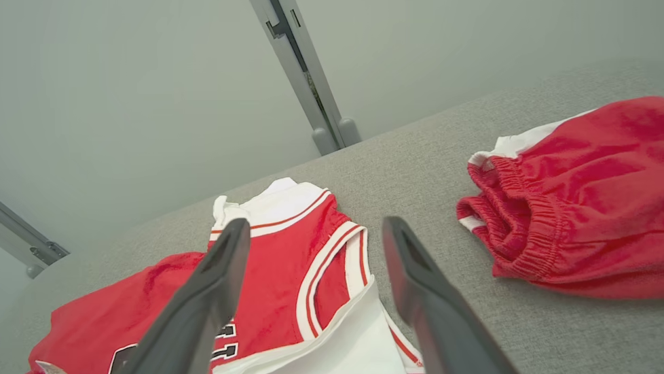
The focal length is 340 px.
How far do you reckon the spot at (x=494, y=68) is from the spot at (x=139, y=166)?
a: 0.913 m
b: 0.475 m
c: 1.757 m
a
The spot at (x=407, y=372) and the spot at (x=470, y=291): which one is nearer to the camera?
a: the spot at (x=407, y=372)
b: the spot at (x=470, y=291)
a
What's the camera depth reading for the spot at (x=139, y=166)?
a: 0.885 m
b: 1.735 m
a
